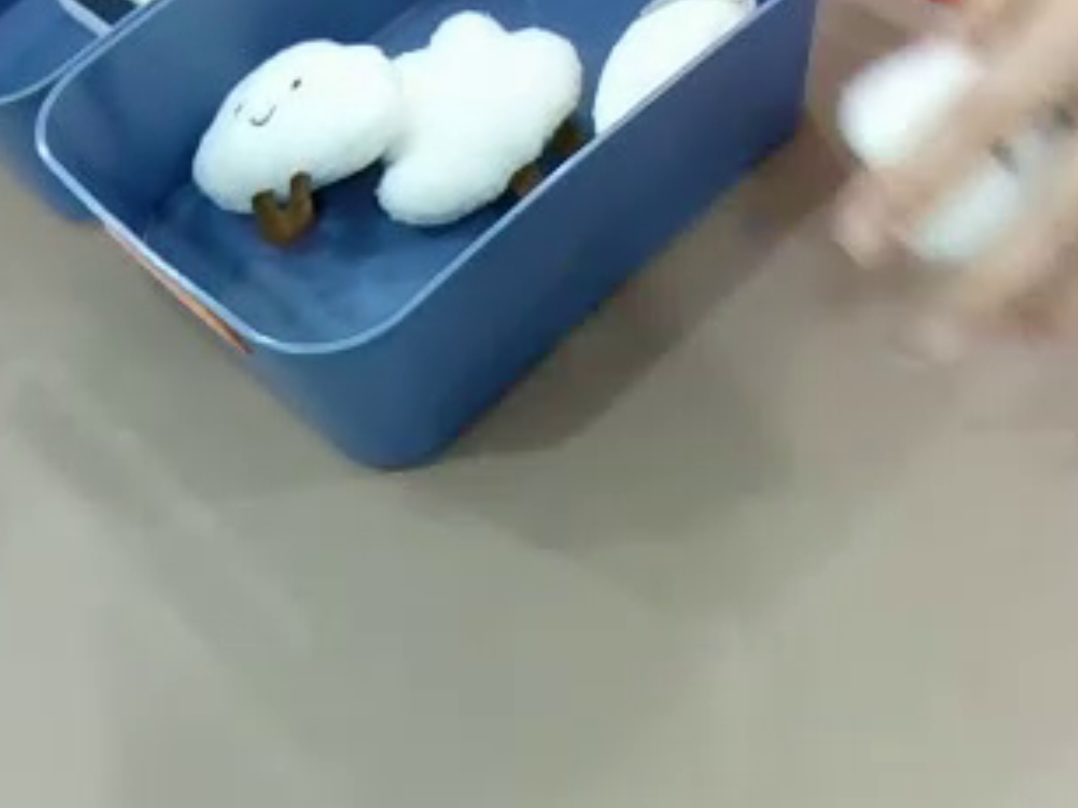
**Depth of the smaller smiling plush at (313,113) from the viewer? Answer in cm. Answer in a sentence.**
The distance from the camera to the smaller smiling plush at (313,113) comes out to 46.7 cm.

**Tell me how long the smaller smiling plush at (313,113) is, end to end. Answer in cm. Answer in a sentence.**
The actual length of the smaller smiling plush at (313,113) is close to 8.9 cm.

